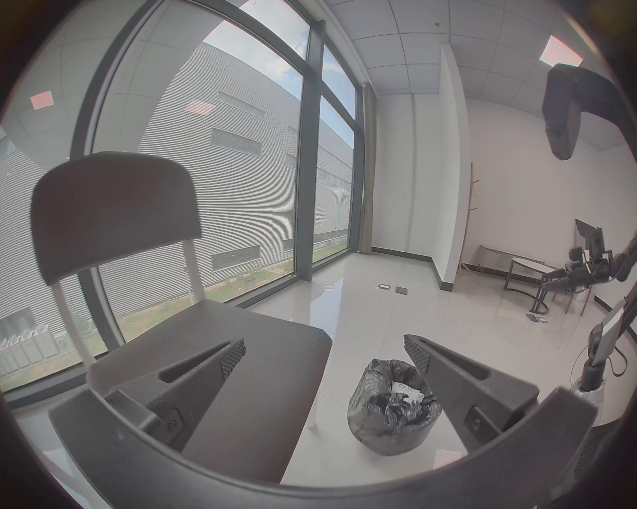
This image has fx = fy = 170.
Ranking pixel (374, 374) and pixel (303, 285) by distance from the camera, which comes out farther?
Pixel (303, 285).
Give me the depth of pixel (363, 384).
40.8 centimetres.
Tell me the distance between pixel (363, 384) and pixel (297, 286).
115.8 centimetres.
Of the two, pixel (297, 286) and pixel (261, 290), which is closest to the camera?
Pixel (261, 290).
